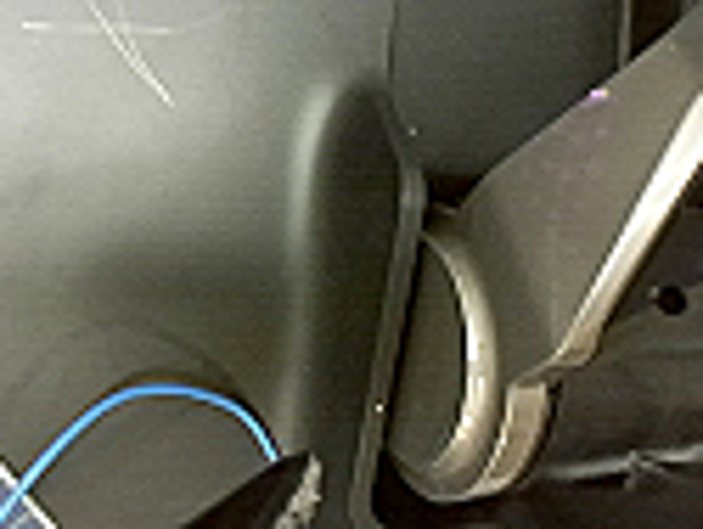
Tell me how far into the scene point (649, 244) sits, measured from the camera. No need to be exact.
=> 6 in
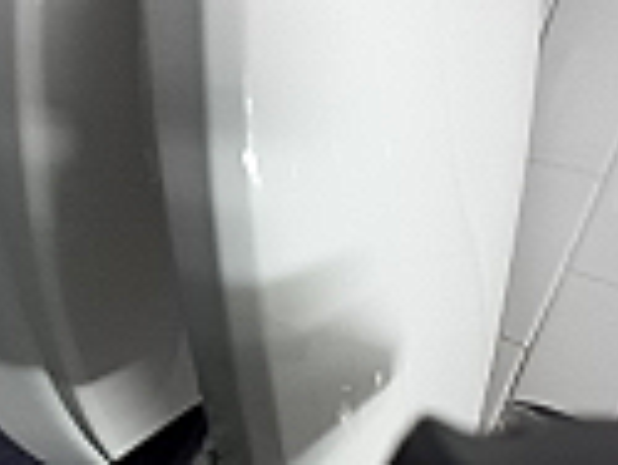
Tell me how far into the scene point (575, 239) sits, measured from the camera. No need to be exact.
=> 15 in
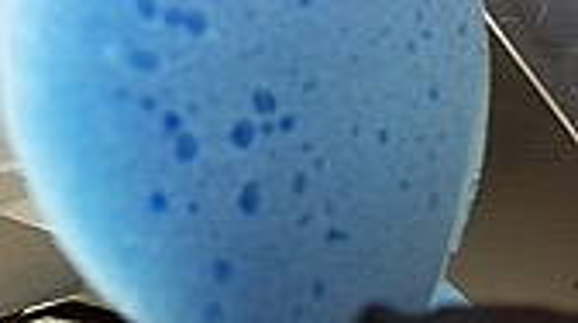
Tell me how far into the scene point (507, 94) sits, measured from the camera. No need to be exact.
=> 8 in
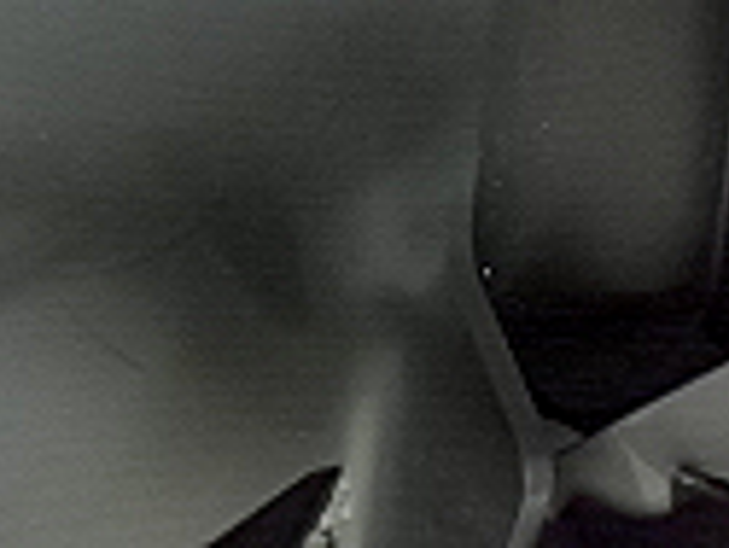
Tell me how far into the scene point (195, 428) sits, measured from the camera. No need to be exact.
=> 5 in
